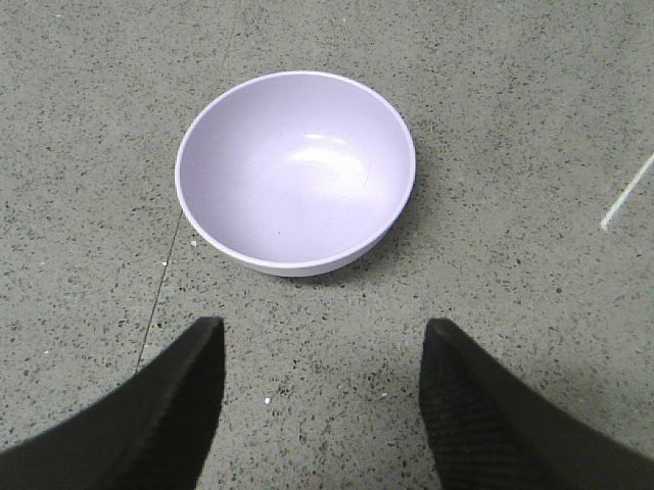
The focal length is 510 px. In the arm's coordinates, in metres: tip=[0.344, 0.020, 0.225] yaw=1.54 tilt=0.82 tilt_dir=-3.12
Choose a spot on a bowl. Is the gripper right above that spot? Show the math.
Bowl: at (296, 163)
Going straight down, the gripper lands at: (336, 422)
Offset right in the picture ≈ -0.027 m
Offset up in the picture ≈ 0.161 m
Picture right, in the arm's axes = (cos(yaw), sin(yaw)) = (cos(1.54), sin(1.54)) = (0.031, 1.000)
Picture up, in the arm's axes = (-sin(yaw), cos(yaw)) = (-1.000, 0.031)
Move = offset right · picture right + offset up · picture up = -0.027 · (0.031, 1.000) + 0.161 · (-1.000, 0.031) = (-0.162, -0.022) m
New position = tip + move = (0.344, 0.020) + (-0.162, -0.022) = (0.182, -0.002) m
Length of the move = √((-0.162)² + (-0.022)²) = 0.163 m
Lined up (within 0.02 m)? 0.163 ≥ 0.02, so no
